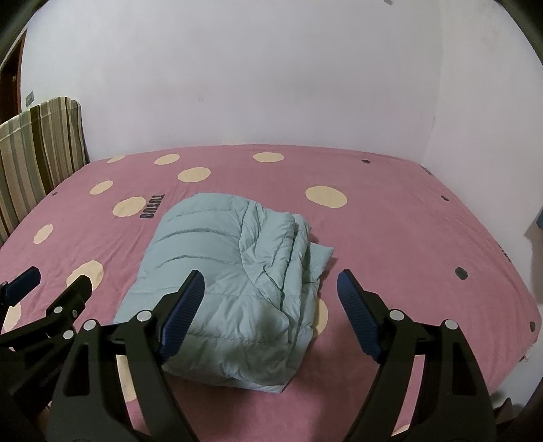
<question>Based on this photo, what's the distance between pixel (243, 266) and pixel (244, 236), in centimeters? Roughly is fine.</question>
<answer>They're about 5 centimeters apart.</answer>
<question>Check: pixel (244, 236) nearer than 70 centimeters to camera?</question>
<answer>Yes.</answer>
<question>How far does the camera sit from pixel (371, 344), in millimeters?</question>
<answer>Looks like 73 millimeters.</answer>
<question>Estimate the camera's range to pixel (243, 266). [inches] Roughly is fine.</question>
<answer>The depth is 10 inches.</answer>
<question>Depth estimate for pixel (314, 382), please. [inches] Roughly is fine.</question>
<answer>It's about 7 inches away.</answer>
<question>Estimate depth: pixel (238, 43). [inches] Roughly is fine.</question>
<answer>Roughly 24 inches.</answer>
